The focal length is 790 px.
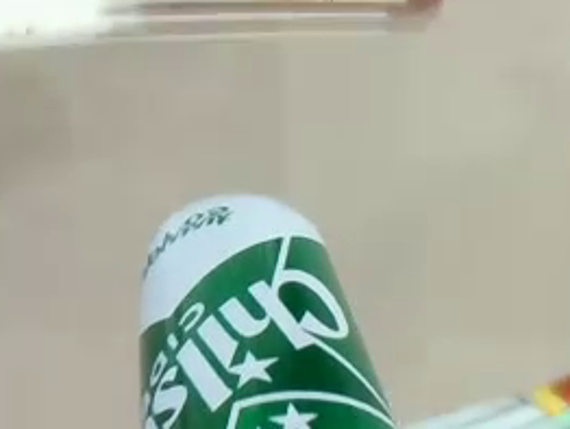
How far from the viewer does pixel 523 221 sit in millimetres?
725

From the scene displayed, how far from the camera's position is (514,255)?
2.391 ft

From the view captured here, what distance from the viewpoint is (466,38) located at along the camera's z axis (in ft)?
2.113

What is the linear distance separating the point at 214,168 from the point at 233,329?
414 millimetres

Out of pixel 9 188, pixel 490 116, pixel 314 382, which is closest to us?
pixel 314 382

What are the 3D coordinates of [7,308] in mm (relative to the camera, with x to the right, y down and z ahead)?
(-183, 61, 495)

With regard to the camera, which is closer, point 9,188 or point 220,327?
point 220,327

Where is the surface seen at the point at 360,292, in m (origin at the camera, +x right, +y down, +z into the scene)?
(0.062, 0.064, 0.641)

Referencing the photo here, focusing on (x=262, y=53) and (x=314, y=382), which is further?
(x=262, y=53)

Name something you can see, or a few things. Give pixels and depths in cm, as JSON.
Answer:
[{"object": "green can", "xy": [264, 427], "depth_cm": 12.3}]

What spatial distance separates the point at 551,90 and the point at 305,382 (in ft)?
2.117

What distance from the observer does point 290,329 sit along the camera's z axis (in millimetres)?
142

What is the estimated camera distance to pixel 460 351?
71.8cm

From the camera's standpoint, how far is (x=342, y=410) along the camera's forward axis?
0.415 feet

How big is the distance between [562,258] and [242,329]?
2.260 ft

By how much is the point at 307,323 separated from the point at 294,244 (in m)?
0.028

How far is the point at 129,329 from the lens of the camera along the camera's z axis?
54.2 centimetres

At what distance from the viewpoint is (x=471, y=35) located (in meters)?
0.645
